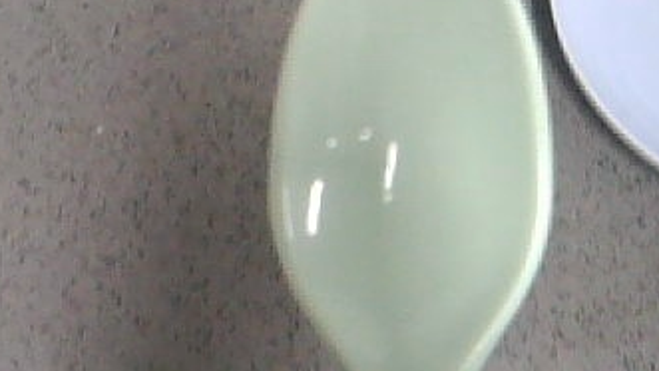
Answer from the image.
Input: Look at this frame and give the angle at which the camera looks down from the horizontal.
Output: roughly 64 deg
